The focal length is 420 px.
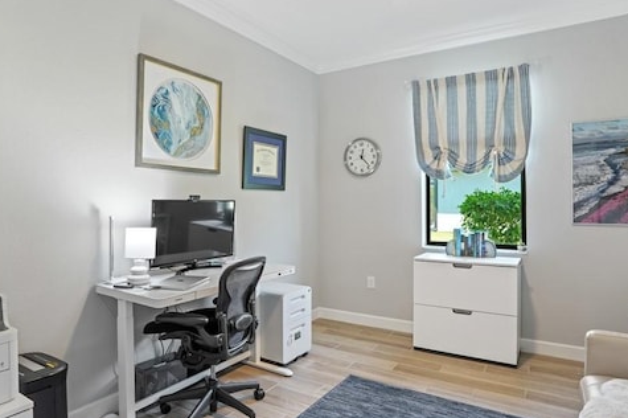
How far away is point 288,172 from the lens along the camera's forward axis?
4048 mm

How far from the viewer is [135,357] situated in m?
2.58

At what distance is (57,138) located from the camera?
2.17m

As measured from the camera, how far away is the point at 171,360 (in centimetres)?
270

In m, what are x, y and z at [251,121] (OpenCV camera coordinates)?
(-0.54, -0.76, 3.56)

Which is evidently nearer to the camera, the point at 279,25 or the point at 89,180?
the point at 89,180

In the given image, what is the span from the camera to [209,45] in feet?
10.2

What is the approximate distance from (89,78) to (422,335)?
121 inches

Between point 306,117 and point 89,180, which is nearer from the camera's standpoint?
point 89,180

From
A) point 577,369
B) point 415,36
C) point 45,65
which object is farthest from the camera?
point 415,36

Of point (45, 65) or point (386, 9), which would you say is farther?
point (386, 9)

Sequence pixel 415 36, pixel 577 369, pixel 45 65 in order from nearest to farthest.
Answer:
1. pixel 45 65
2. pixel 577 369
3. pixel 415 36

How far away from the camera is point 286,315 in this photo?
125 inches

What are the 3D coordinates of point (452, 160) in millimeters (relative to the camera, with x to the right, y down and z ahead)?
(1227, -428, 3746)

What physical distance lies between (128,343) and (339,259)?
2.54 m

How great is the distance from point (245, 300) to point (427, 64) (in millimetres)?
2787

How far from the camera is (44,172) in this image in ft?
6.92

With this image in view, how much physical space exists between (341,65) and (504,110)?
1663 millimetres

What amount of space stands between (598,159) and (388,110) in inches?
69.7

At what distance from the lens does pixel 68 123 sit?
2221mm

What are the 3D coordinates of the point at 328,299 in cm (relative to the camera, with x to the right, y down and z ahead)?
(15, 97, 447)

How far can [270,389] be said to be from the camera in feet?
9.14

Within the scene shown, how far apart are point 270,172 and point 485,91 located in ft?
6.49
